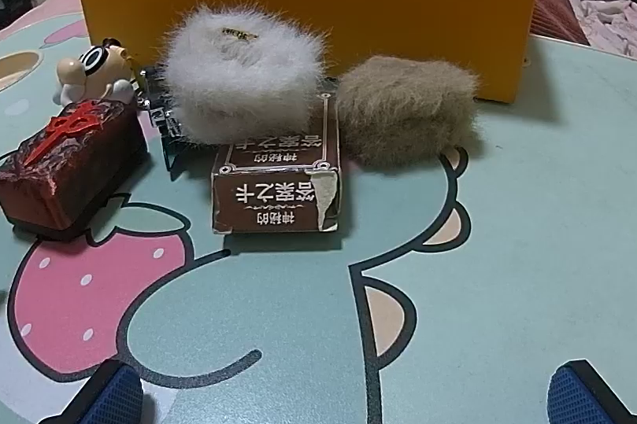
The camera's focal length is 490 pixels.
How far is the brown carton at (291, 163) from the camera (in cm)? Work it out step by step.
Physical span ≈ 3.8 cm
Opposite edges: (214, 165), (340, 162)
Span in the image = √((340 − 214)² + (165 − 162)²) = 126 px
Depth = focal length × physical span ÷ span in the image = 490 × 3.8 ÷ 126 = 14.8 cm
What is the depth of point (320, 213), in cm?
14.1
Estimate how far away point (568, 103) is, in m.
0.214
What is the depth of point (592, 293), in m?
0.132
